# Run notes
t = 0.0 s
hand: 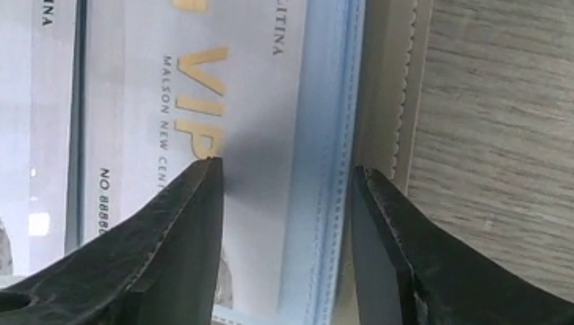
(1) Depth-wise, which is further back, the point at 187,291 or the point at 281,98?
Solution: The point at 281,98 is the more distant one.
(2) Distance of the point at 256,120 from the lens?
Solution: 14.7 cm, roughly.
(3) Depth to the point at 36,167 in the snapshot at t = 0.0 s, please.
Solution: Around 15.8 cm.
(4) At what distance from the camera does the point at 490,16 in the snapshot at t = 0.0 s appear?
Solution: It's roughly 15.5 cm from the lens.
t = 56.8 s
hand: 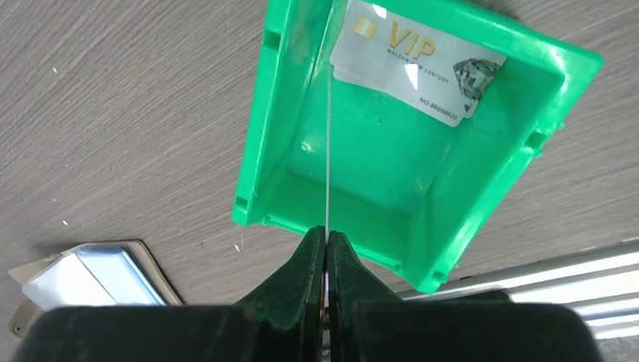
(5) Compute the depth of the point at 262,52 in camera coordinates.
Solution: Close to 15.8 cm.
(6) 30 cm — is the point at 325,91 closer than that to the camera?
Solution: Yes.
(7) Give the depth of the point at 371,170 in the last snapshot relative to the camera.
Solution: The camera is 26.8 cm from the point at 371,170 in the last snapshot.
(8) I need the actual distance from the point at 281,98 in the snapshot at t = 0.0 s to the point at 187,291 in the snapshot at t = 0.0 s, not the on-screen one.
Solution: Roughly 5.2 cm.
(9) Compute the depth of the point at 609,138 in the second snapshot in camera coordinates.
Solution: Approximately 21.8 cm.
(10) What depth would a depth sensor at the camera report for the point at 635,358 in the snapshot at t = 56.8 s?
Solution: Somewhere near 31.2 cm.
